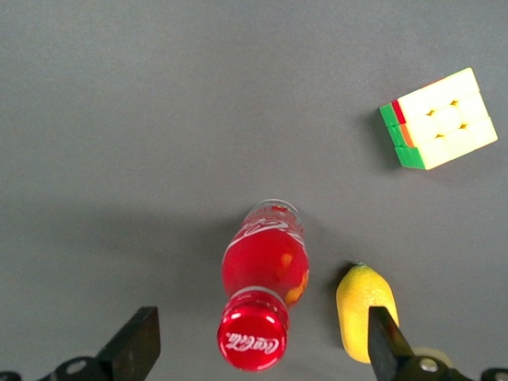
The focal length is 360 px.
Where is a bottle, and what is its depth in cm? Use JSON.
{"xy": [264, 272], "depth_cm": 17.5}
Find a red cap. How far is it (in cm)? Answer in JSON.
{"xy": [252, 335], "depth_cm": 13.6}
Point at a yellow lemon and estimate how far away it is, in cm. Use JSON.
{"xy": [363, 289], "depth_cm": 28.7}
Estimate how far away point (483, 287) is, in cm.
32.7
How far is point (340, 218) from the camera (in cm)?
31.9
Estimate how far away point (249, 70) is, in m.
0.303
